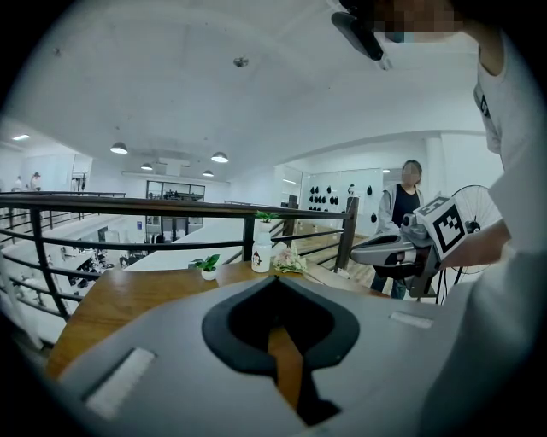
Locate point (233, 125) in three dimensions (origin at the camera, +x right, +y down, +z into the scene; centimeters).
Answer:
(-112.6, -241.9, 299.2)

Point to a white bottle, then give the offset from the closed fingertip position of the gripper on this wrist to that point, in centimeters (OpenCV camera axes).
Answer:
(261, 253), offset (-6.4, 10.7, 41.6)

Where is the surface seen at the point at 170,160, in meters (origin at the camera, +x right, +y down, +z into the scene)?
(-3.922, -2.063, 3.821)

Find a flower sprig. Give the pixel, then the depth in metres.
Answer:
(286, 259), 0.587 metres

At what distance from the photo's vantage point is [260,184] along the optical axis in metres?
4.00

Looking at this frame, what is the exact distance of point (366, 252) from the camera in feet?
0.56

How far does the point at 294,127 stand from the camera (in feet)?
8.40

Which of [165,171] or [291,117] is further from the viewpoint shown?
[165,171]

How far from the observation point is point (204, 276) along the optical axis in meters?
0.41

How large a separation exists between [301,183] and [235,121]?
2.91 meters

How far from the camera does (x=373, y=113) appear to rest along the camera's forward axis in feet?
4.43

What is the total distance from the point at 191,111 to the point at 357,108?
3526 mm

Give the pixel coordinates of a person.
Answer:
[403,206]

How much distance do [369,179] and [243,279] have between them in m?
3.92

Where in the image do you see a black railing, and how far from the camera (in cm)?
(172, 206), 48.7 cm

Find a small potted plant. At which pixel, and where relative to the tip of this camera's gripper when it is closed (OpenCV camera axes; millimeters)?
[208, 267], offset (-248, 135, 300)

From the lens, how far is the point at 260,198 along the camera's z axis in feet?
13.02

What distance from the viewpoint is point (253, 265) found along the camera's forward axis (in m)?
0.54

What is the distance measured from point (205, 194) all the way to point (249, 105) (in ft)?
13.75

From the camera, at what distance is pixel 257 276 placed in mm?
502

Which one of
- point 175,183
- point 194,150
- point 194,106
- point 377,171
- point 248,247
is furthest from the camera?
point 175,183

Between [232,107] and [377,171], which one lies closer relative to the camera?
[232,107]
